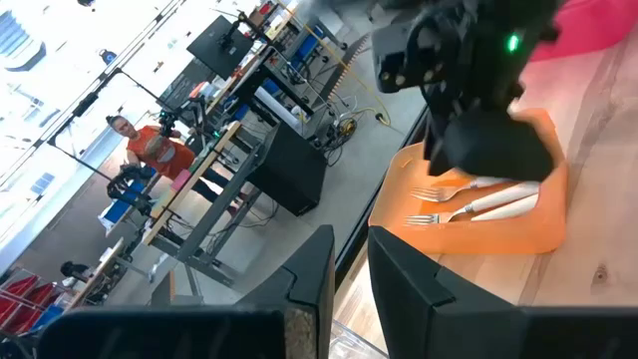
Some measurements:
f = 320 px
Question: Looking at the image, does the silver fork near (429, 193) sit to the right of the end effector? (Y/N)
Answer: Y

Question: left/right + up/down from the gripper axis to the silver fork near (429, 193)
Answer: right: 129 mm; down: 103 mm

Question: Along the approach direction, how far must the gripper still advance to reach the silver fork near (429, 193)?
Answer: 295 mm

